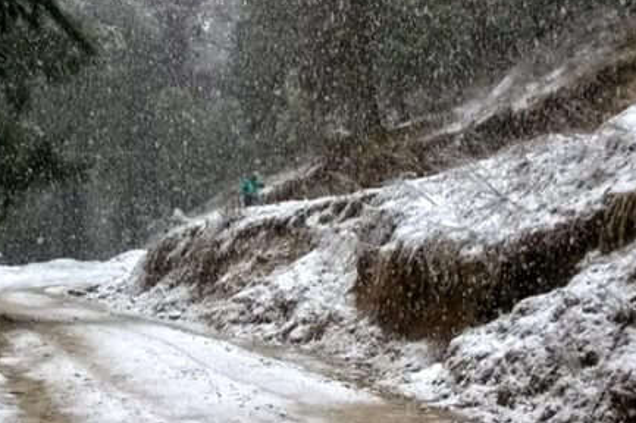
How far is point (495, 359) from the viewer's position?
8725 mm

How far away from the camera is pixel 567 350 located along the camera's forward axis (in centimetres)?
785

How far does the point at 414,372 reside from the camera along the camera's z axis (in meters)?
10.3

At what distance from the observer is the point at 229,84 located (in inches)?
1679

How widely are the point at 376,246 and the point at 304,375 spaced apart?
3576 millimetres

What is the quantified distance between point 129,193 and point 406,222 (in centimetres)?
3725

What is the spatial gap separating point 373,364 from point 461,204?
2.80 m

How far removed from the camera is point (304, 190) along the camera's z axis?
26301 millimetres

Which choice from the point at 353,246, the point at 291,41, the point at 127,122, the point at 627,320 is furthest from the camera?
the point at 127,122

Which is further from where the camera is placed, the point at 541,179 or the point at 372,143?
the point at 372,143

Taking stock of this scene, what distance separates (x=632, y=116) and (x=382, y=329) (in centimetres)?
443

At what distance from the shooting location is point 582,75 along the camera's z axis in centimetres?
2039

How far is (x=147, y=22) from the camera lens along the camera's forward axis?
48.2 metres

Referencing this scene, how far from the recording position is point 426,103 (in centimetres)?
3134

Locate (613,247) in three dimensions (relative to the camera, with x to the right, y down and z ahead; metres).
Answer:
(3.14, 0.38, 9.08)

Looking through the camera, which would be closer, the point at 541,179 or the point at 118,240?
the point at 541,179

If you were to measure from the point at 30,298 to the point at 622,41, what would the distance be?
60.0 ft

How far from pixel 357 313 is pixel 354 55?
48.7 feet

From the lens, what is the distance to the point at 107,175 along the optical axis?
46.8 m

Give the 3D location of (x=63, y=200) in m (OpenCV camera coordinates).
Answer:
(-15.15, -0.64, 47.79)

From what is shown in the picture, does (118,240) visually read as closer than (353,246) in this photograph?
No

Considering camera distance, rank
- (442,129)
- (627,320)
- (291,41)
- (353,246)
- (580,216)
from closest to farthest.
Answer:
(627,320) < (580,216) < (353,246) < (442,129) < (291,41)

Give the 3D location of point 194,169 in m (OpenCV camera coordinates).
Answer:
(-7.07, -2.40, 46.45)
